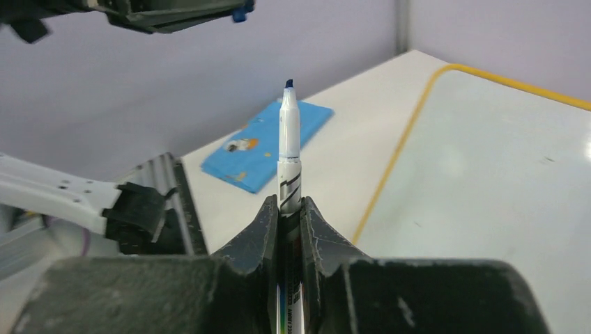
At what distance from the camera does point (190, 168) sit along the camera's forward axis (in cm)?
69.7

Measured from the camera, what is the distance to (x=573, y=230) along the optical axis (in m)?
0.23

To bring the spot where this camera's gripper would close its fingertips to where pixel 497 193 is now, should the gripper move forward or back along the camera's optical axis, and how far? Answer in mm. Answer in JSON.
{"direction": "forward", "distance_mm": 126}

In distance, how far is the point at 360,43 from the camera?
0.83m

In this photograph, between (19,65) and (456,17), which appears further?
(456,17)

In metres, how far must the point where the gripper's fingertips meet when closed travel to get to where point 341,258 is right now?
0.08

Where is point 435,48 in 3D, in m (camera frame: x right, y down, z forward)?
(0.373, -0.315, 0.786)

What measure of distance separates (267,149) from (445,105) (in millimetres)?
402

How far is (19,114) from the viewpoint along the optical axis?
0.58 m

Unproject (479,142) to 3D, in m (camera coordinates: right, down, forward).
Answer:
(0.179, -0.024, 0.290)

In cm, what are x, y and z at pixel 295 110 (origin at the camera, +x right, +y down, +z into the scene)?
(0.0, -2.3, 11.9)

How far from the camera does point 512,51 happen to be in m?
0.61

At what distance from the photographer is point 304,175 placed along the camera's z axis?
1.939 feet

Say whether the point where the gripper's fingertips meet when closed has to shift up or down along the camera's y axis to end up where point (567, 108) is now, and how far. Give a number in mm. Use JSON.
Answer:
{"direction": "up", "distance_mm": 64}

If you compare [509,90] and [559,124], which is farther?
[509,90]

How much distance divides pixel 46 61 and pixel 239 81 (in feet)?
1.23

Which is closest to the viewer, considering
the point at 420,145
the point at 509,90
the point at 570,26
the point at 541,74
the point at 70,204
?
the point at 509,90

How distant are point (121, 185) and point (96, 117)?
29.2 centimetres

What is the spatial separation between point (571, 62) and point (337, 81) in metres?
0.50

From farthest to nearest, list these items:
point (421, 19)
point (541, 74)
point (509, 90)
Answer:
point (421, 19) > point (541, 74) > point (509, 90)

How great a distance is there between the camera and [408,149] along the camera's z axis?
1.164 feet

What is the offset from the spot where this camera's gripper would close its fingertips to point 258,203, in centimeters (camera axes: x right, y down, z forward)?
(-6.6, 5.0, 42.1)

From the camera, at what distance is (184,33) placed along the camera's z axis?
629 millimetres

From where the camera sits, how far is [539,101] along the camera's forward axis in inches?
9.87

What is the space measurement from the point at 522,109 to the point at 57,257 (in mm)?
778

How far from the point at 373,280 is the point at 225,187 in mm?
610

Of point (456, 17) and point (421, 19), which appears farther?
point (421, 19)
